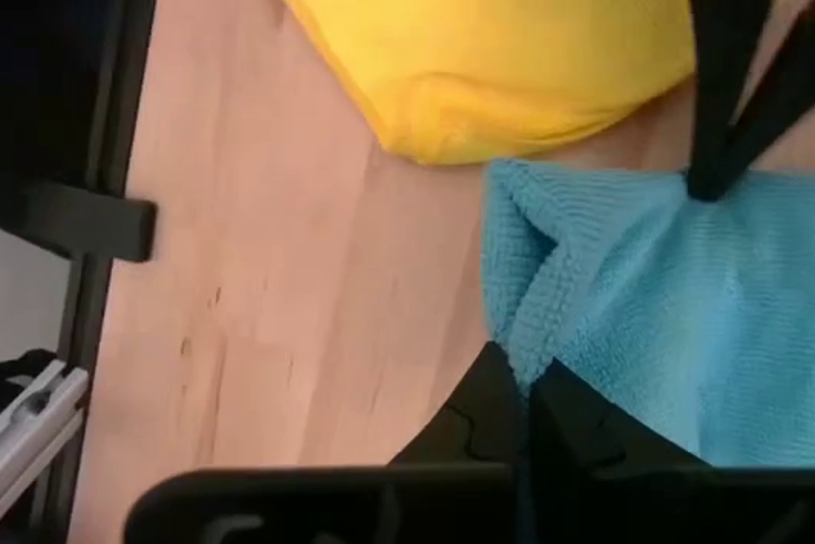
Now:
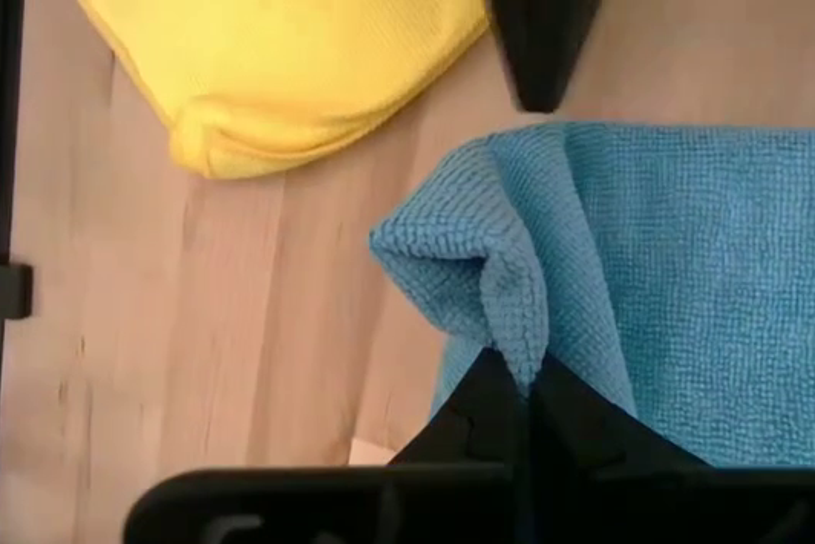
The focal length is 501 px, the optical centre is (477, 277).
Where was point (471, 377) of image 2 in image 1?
on the gripper
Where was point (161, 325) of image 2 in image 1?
[325, 277]
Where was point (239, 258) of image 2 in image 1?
[435, 208]
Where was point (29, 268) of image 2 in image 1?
[153, 206]
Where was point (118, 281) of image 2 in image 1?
[272, 226]
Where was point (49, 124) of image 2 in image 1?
[195, 44]
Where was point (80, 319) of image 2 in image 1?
[216, 267]
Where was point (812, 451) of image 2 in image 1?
out of view
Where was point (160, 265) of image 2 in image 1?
[329, 211]
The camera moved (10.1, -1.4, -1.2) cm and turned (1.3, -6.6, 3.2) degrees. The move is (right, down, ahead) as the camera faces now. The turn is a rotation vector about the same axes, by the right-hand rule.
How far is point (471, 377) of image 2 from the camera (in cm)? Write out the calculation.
In image 1: it moves with the camera, so can't triangulate
Estimated depth: about 8.6 cm
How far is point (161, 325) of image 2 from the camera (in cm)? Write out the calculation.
In image 1: (325, 277)
Lens distortion: small
Corrected for the turn = (325, 277) rotated by (-1.3, 6.6, -3.2) degrees = (387, 295)
Disparity in x = 387 - 161 = 226 px
Pixels from centre = 387 - 477 = -90 px
Depth = (focal length * move right - pixels from centre * move ahead) / disparity = (501 * 10.1 - (-90) * (-1.2)) / 226 = (5060.1 - 108) / 226 = 4952.1 / 226 = 21.9 cm
